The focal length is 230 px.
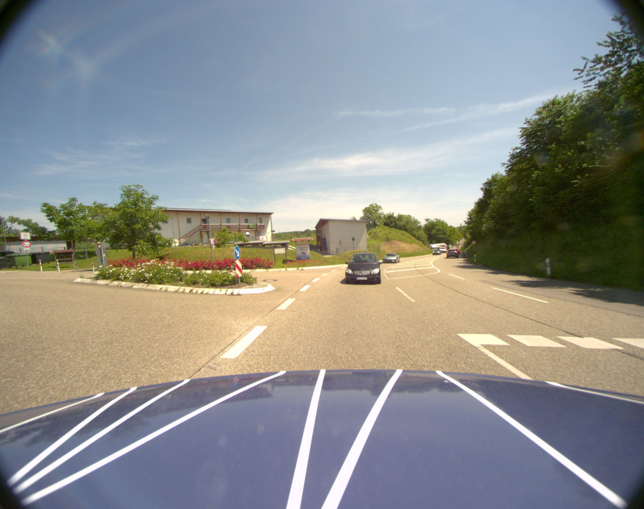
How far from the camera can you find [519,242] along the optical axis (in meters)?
19.2

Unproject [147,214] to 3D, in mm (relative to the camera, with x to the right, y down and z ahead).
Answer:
(-15557, -3725, 20005)

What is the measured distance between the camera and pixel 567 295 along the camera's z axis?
708 cm

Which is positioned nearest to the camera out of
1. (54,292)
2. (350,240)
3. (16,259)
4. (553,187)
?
(54,292)

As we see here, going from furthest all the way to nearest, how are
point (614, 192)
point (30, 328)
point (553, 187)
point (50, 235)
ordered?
point (50, 235) → point (553, 187) → point (614, 192) → point (30, 328)

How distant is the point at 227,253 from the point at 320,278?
1248cm

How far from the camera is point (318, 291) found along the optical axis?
995 cm

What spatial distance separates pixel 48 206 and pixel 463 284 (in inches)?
1576

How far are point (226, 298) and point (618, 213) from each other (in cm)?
1971

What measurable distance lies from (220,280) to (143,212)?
16.1 m

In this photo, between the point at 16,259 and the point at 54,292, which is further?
the point at 16,259

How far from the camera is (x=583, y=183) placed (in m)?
12.8

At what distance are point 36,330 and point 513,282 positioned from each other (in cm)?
1579

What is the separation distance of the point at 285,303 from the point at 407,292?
4440 millimetres

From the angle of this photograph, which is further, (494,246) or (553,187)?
(494,246)

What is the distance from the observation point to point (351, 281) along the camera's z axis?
11.3 metres

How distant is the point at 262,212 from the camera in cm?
4943

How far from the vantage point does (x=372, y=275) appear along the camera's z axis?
39.8ft

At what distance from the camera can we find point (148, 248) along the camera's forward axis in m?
20.4

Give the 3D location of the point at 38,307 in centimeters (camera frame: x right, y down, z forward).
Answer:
(-925, 163, 735)

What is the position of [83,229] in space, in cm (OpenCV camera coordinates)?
(-2651, -305, 2502)

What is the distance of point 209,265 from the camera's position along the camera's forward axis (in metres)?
18.6

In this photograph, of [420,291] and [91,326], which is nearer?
[91,326]
